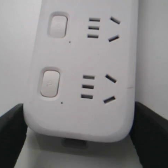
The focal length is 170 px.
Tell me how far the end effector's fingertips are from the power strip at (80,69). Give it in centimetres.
About 3.7 centimetres.
